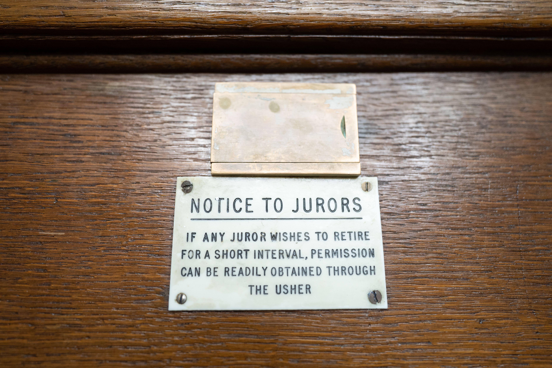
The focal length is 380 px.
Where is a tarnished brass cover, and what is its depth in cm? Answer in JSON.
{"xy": [285, 129], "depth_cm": 20.7}
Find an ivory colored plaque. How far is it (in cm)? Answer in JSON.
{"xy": [277, 244], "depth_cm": 19.5}
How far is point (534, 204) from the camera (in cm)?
20.9
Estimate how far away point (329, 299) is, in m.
0.191
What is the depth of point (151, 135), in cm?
21.1
